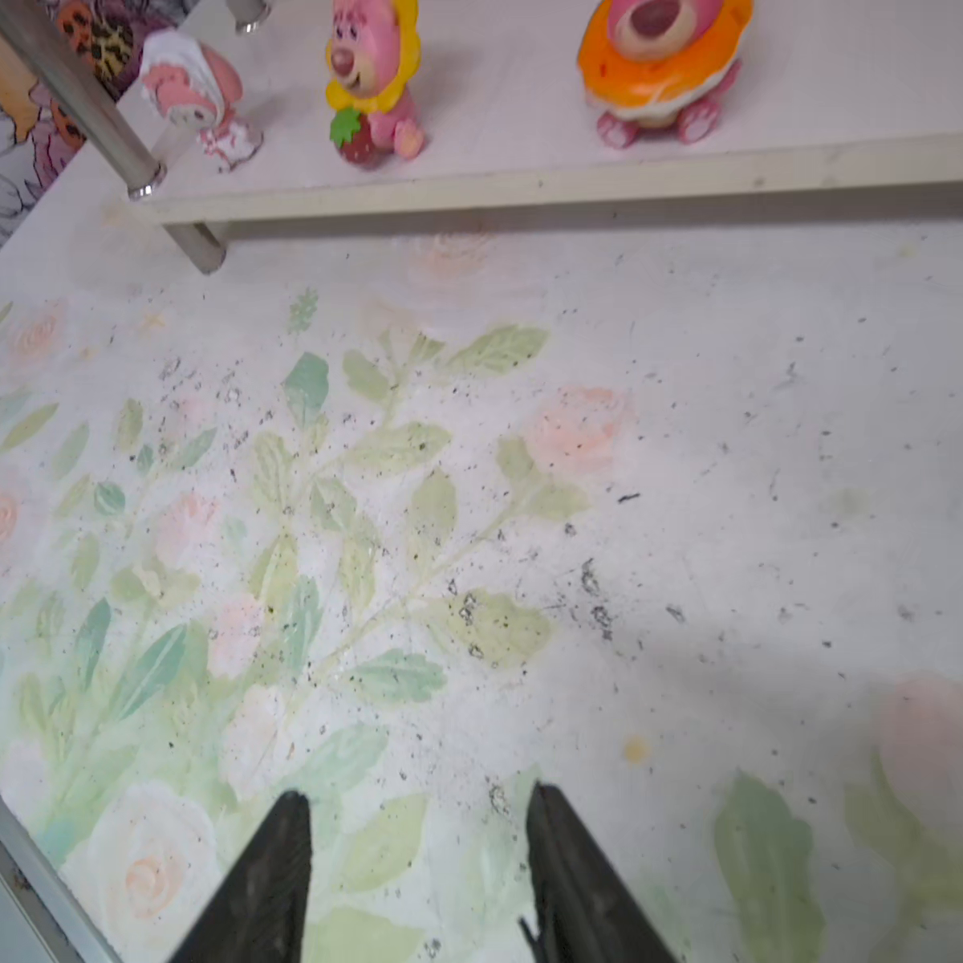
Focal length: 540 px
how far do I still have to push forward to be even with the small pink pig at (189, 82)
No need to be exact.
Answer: 0.28 m.
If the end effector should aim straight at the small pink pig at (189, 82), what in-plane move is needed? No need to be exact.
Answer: Left 0.11 m, up 0.15 m.
